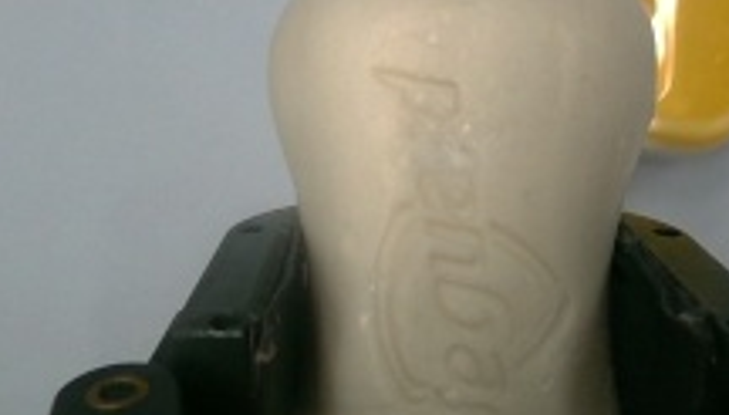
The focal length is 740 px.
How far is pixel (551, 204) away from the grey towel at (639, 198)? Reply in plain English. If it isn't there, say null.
null
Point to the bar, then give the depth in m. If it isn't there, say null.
(464, 288), 0.071m
